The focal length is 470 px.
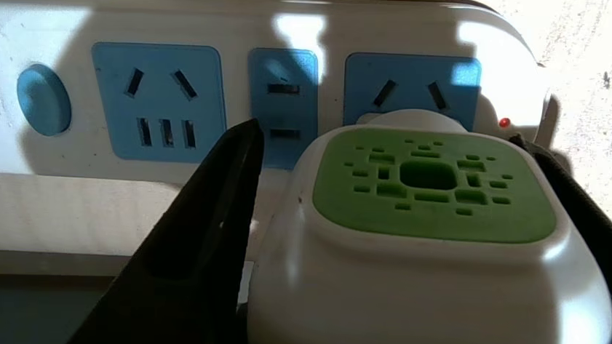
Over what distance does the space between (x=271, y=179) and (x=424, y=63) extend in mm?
60

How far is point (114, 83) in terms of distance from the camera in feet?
0.502

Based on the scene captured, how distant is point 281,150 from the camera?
0.153 meters

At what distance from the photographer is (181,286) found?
81 mm

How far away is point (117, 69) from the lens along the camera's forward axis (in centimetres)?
15.1

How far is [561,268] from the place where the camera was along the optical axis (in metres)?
0.068

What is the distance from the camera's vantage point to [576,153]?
16.1 cm

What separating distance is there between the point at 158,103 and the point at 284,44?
1.81 inches

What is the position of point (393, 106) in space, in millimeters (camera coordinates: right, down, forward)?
(27, -20, 143)

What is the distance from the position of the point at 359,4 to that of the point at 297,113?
0.038 meters

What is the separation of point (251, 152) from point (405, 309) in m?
0.065

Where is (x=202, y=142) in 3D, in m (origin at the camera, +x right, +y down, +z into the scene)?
(-0.034, -0.010, 0.157)

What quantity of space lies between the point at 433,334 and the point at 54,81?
0.471 feet

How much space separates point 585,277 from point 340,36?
9.4 cm

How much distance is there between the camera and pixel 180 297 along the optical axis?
79mm

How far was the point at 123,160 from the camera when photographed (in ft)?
0.542

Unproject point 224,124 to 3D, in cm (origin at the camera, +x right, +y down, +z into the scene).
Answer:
(-2.6, -1.6, 15.4)

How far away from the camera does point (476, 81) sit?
5.35 inches
